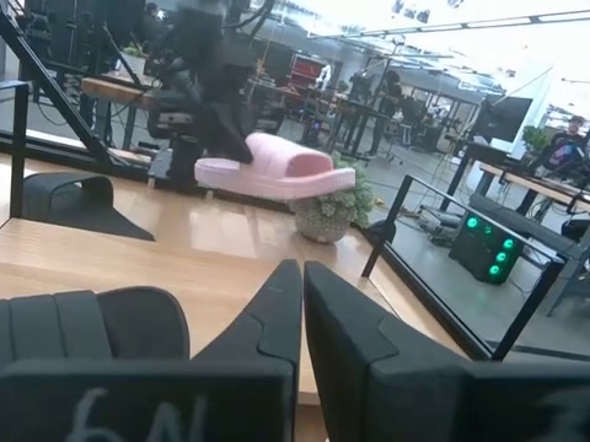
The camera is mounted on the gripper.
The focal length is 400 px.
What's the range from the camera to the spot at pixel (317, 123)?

The camera is 448.2 cm from the spot at pixel (317, 123).

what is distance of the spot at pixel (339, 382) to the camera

The camera is 6.7 cm from the spot at pixel (339, 382).

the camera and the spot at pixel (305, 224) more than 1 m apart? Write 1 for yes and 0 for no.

0

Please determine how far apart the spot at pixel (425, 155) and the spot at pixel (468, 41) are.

About 122.1 cm apart.

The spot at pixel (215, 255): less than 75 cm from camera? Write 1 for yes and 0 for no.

1

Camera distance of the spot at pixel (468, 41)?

Depth: 419.6 cm.

